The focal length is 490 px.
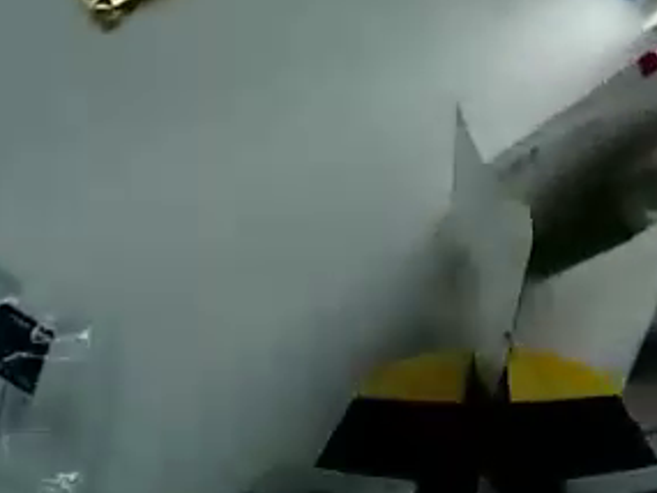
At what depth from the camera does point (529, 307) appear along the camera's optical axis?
0.251 metres

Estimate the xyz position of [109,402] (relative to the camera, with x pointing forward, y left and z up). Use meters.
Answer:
(0.141, 0.073, -0.052)

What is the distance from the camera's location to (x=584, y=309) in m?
0.274

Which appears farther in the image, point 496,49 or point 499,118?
point 496,49

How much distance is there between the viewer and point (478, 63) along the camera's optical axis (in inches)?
12.72

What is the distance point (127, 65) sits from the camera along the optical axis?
185 mm

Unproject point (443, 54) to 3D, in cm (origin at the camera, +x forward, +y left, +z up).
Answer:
(30.5, -7.6, 13.0)

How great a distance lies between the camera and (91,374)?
5.57 inches

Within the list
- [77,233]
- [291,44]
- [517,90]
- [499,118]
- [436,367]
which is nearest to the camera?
[436,367]

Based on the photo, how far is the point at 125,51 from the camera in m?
0.186

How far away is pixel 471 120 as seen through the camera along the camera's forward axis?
28.9cm

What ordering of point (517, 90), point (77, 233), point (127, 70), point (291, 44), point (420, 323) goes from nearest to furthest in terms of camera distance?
1. point (77, 233)
2. point (127, 70)
3. point (420, 323)
4. point (291, 44)
5. point (517, 90)

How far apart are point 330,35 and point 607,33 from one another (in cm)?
53.0

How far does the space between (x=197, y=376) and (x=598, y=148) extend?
0.165 m

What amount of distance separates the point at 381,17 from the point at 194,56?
5.47 inches

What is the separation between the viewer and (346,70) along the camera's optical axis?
250mm

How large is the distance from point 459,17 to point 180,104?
248mm

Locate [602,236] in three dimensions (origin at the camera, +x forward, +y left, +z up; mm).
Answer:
(186, -116, 1)

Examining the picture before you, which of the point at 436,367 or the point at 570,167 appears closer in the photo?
the point at 436,367

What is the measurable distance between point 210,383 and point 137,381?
0.026 meters

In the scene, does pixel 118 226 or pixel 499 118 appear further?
pixel 499 118

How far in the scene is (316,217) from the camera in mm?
207

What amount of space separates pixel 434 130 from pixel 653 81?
0.443 feet
